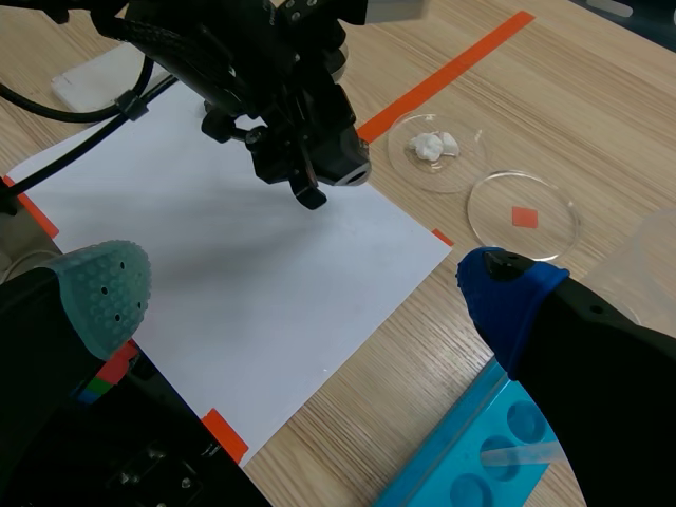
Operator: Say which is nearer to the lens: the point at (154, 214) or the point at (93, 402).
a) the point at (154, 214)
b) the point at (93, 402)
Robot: b) the point at (93, 402)
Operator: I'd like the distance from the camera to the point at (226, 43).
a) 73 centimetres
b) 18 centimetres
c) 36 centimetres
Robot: b) 18 centimetres
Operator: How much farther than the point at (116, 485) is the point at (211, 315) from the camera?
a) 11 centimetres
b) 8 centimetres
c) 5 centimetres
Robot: c) 5 centimetres
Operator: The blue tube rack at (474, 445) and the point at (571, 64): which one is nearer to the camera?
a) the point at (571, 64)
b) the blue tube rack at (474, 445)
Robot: b) the blue tube rack at (474, 445)
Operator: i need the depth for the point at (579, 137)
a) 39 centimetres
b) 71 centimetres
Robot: a) 39 centimetres
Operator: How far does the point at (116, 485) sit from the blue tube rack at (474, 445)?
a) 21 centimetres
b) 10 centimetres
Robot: a) 21 centimetres
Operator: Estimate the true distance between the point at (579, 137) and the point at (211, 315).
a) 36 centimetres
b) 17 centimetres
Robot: a) 36 centimetres
